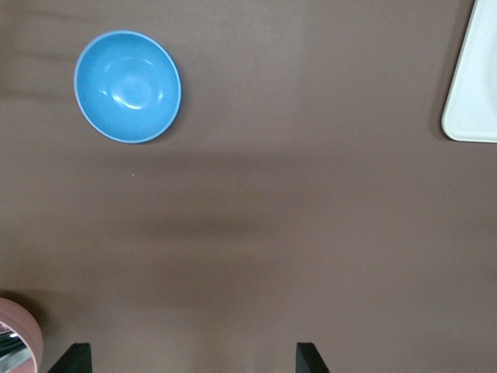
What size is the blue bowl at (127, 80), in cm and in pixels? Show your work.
Physical size ≈ 14.0 cm
Opposite edges: (127, 30), (127, 143)
Apparent size = 143 − 30 = 113 px
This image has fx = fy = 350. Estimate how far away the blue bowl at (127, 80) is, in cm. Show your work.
Depth = focal length × physical size / apparent size = 350 × 14.0 / 113 = 43.4 cm
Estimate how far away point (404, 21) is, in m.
0.47
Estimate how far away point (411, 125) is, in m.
0.52
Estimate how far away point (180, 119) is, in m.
0.51
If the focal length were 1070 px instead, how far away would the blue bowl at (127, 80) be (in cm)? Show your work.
Depth = focal length × physical size / apparent size = 1070 × 14.0 / 113 = 132.6 cm
